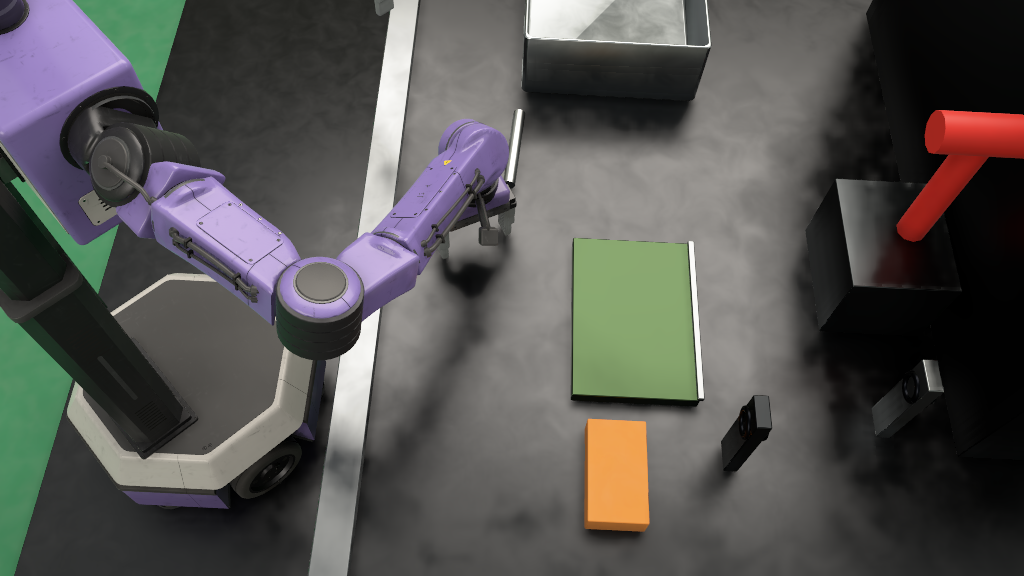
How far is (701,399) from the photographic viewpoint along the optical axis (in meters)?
1.25

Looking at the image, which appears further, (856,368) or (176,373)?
(176,373)

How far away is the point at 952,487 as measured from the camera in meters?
1.23

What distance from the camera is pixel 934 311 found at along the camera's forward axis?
1274mm

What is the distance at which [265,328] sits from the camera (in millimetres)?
1937

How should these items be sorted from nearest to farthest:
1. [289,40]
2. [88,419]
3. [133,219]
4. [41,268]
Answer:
[133,219], [41,268], [88,419], [289,40]

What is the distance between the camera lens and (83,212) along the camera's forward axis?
3.812 ft

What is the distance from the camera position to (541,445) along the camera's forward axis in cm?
124.3

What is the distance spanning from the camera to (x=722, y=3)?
1666 mm

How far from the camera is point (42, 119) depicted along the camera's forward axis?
1.02 m

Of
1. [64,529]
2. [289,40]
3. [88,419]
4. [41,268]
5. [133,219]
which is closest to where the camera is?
[133,219]

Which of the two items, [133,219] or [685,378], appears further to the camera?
[685,378]

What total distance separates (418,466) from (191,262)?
0.41 metres

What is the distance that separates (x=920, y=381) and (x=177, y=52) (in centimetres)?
226.1

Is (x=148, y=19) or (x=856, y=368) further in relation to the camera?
(x=148, y=19)

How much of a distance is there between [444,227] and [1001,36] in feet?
2.57

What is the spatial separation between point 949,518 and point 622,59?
0.83m

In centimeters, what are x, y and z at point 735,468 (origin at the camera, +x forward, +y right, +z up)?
(122.1, 30.3, -24.5)

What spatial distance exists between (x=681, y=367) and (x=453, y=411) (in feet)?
1.08

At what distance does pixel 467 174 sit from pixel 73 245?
62.63 inches

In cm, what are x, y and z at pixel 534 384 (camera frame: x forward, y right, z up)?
(128.6, 3.2, -13.8)

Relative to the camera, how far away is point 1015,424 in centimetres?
114.0

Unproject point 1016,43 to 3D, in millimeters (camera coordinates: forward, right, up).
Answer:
(1159, 649, 315)
